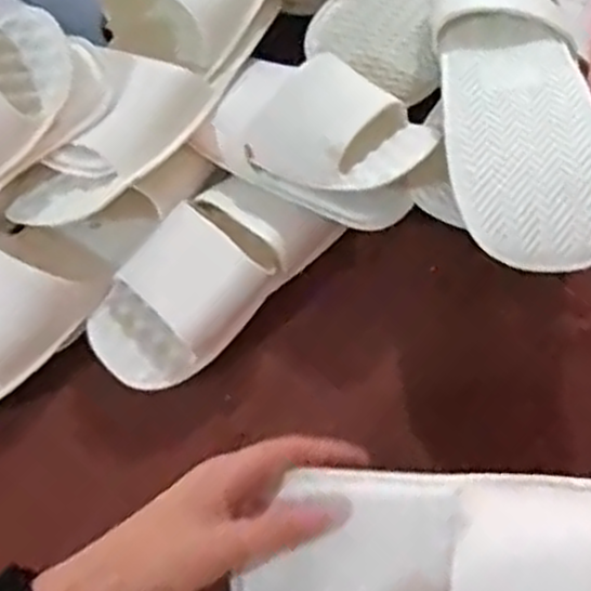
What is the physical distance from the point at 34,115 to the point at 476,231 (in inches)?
12.46

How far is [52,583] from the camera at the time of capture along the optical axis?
1.444 ft

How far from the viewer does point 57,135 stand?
625mm

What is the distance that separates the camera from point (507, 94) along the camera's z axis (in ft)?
1.975

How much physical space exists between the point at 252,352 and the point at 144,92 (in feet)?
0.708

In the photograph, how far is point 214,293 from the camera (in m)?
0.627

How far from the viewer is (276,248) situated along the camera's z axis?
2.094ft

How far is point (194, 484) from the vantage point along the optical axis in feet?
1.553

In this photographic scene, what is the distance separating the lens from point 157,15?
72.0 cm

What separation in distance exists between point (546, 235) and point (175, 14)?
372 millimetres

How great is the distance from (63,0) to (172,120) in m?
0.212

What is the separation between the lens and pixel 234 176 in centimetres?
66.8

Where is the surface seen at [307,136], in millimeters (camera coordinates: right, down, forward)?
(9, -118, 635)

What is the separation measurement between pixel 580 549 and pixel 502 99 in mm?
341

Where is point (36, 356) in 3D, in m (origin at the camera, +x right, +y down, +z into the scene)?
(-0.174, 0.038, 0.624)

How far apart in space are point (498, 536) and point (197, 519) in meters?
0.159

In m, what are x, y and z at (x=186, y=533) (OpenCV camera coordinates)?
(-0.052, 0.116, 0.460)

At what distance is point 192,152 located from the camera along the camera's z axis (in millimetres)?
662
